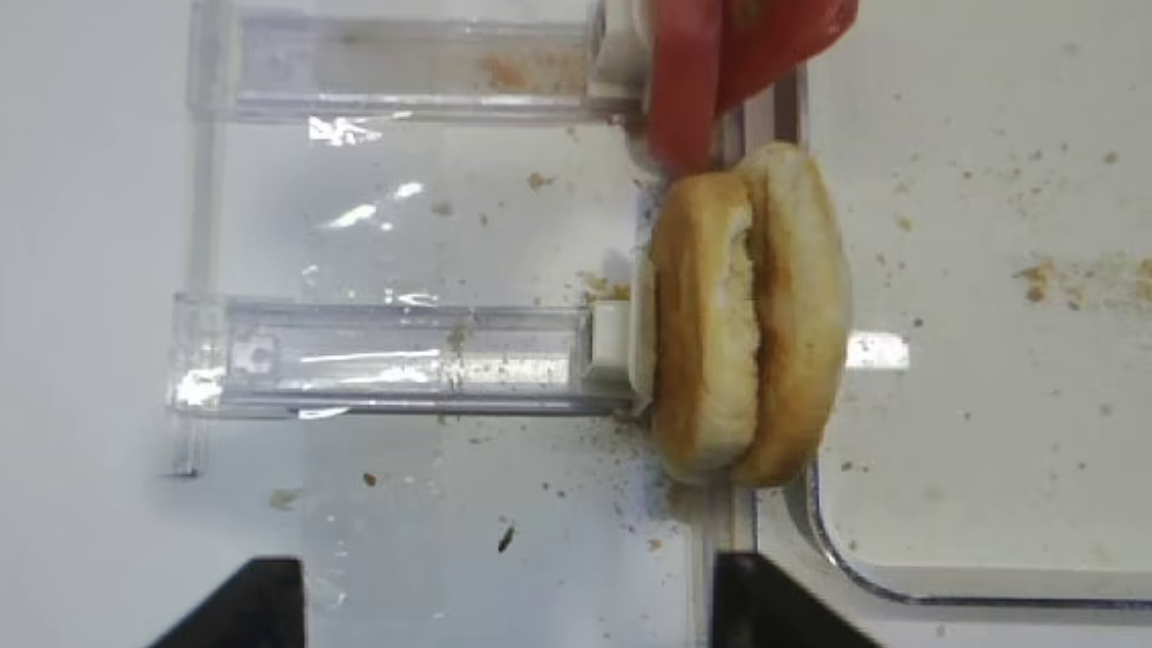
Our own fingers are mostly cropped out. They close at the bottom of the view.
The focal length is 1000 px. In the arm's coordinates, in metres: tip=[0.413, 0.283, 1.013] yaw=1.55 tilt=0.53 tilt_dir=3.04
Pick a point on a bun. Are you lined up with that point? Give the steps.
Bun: pixel (705, 385)
Where the gripper would land: (473, 580)
Error right in the picture ≈ 0.056 m
Error up in the picture ≈ 0.048 m
Picture right, in the arm's axes = (cos(yaw), sin(yaw)) = (cos(1.55), sin(1.55)) = (0.021, 1.000)
Picture up, in the arm's axes = (-sin(yaw), cos(yaw)) = (-1.000, 0.021)
Move = error right · picture right + error up · picture up = 0.056 · (0.021, 1.000) + 0.048 · (-1.000, 0.021) = (-0.047, 0.057) m
New position = tip + move = (0.413, 0.283) + (-0.047, 0.057) = (0.366, 0.340) m
Length of the move = √((-0.047)² + 0.057²) = 0.074 m
Lined up (within 0.02 m)? 0.074 ≥ 0.02, so no
